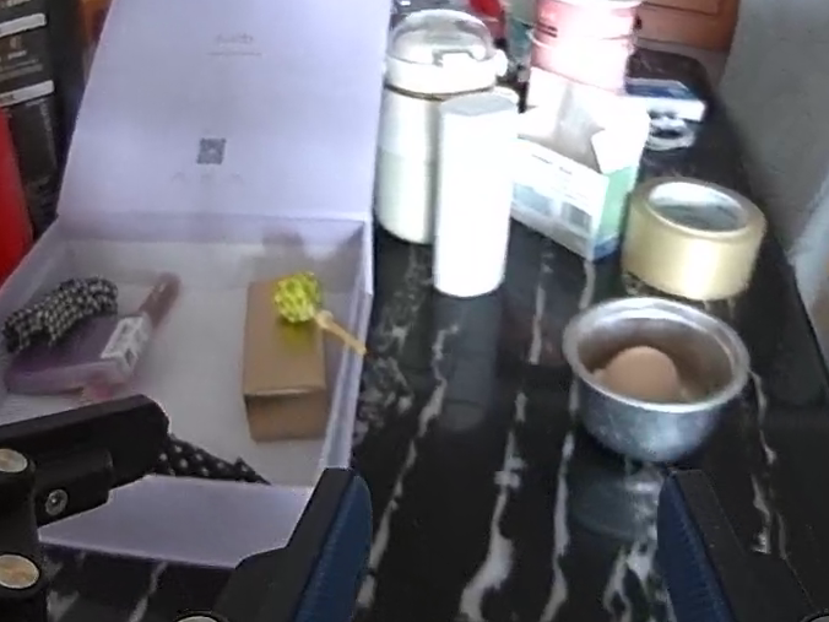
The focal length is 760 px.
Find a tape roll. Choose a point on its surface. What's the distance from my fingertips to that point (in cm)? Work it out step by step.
Where the fingertips would meet: at (519, 496), depth ≈ 12.9 cm
Tape roll: at (689, 233), depth ≈ 51.3 cm
Ahead = object depth - fingertip depth = 51.3 - 12.9 = 38.4 cm
Right of the fingertips ≈ 12.1 cm
Down from the fingertips ≈ -7.4 cm
Straight-line distance = sqrt(ahead^2 + right^2 + down^2) = sqrt(38.4^2 + 12.1^2 + (-7.4)^2) = 40.9 cm
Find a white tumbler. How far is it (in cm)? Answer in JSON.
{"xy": [478, 123], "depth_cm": 44.8}
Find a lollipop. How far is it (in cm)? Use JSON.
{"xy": [301, 299], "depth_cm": 39.1}
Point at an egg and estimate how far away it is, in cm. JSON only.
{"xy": [641, 372], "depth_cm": 40.5}
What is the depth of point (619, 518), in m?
0.363
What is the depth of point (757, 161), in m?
0.799
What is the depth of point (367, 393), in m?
0.423
